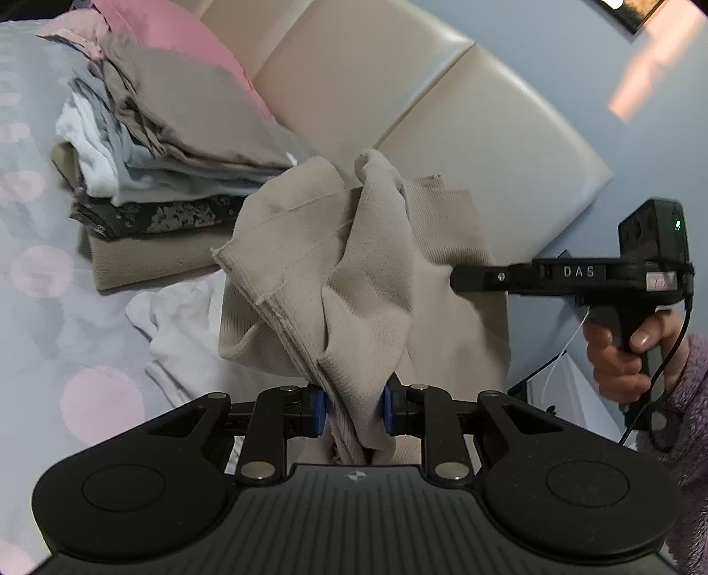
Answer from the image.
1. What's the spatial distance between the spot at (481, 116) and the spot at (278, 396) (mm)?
Approx. 779 mm.
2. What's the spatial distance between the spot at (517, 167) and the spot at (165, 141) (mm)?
Approx. 709 mm.
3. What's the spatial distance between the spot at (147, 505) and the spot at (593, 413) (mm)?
Approx. 858 mm.
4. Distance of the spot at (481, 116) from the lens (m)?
Approx. 0.650 m.
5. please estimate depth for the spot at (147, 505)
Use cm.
Approx. 4.3 cm.
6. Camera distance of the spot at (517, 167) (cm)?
Approx. 65.7 cm.
